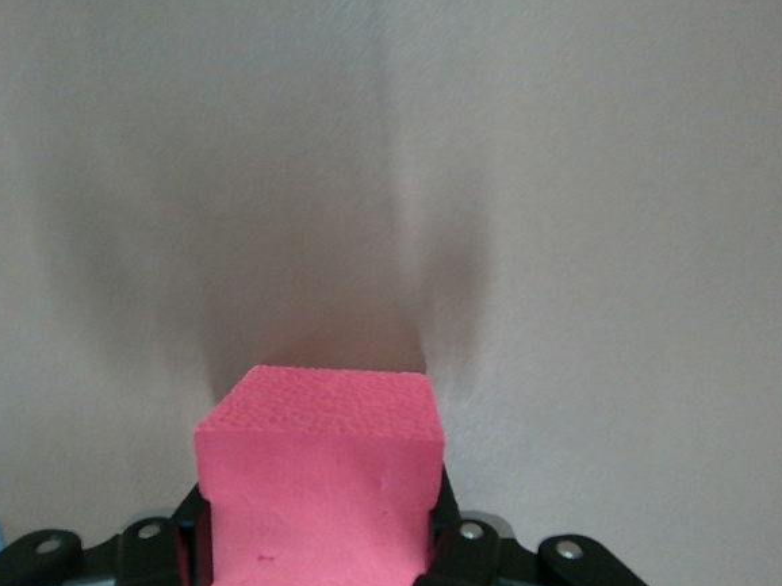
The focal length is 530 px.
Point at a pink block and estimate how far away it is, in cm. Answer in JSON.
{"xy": [321, 460], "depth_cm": 12.4}
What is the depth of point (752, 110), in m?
0.160
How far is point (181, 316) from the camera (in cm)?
17.5
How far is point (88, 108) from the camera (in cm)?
16.0
